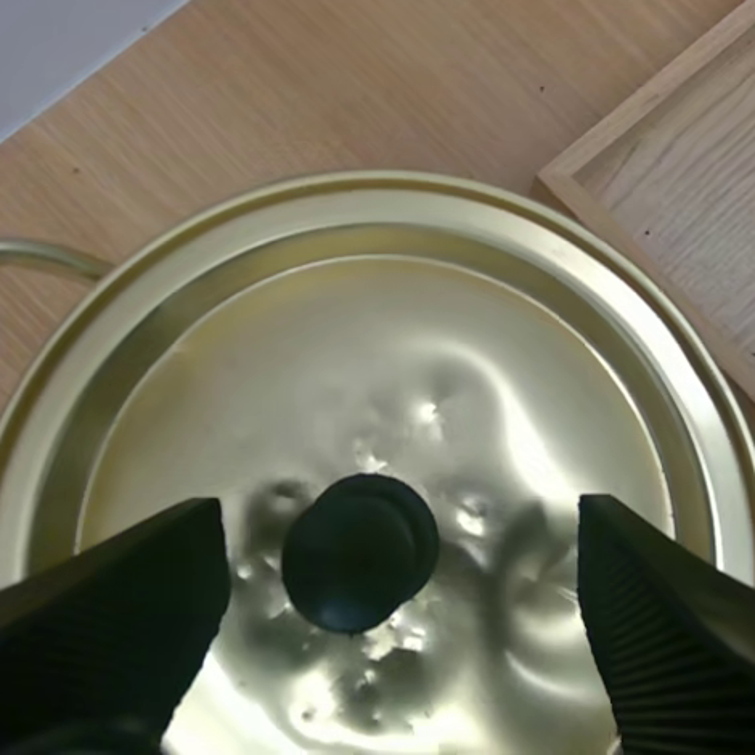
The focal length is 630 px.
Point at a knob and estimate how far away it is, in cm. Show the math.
Pixel: (362, 553)
Edges: (312, 504), (404, 601)
Apparent span = sqrt((404 - 312)^2 + (601 - 504)^2) = 134 px
Real span: about 2.3 cm
Distance from the camera = focal length * real span / apparent span = 630 * 2.3 / 134 = 10.8 cm
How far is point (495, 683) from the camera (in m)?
0.128
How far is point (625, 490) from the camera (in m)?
0.138
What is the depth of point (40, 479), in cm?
13.4
